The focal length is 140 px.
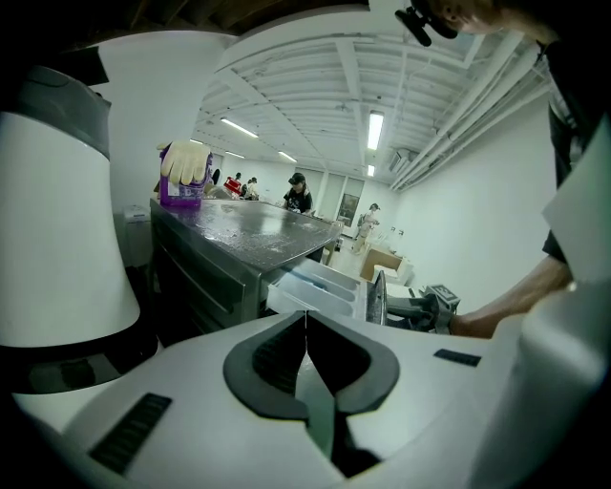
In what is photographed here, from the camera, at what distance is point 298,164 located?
4.638 metres

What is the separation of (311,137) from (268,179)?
197.8 centimetres

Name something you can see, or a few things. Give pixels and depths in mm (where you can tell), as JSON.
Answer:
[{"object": "glove", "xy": [184, 176], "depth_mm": 297}, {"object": "drawer", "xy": [320, 286]}]

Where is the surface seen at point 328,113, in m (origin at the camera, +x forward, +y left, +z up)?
(2.148, -0.458, 2.451)

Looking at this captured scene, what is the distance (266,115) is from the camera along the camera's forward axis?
100.19 inches

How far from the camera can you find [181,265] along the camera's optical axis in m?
0.258

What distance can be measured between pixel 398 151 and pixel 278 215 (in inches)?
138.26

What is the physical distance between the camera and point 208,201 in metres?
0.495

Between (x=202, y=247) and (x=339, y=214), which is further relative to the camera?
(x=339, y=214)

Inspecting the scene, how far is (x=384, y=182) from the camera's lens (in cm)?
425.2

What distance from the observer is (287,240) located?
0.298 metres

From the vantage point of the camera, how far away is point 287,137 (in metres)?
3.638

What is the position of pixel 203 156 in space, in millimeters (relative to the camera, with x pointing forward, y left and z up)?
(311, 275, 239)

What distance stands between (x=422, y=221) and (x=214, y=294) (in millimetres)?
3475

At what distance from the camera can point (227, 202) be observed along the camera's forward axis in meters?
0.564

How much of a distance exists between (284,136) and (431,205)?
13.433ft

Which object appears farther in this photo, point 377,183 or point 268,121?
point 377,183

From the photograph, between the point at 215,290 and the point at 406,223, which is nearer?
the point at 215,290
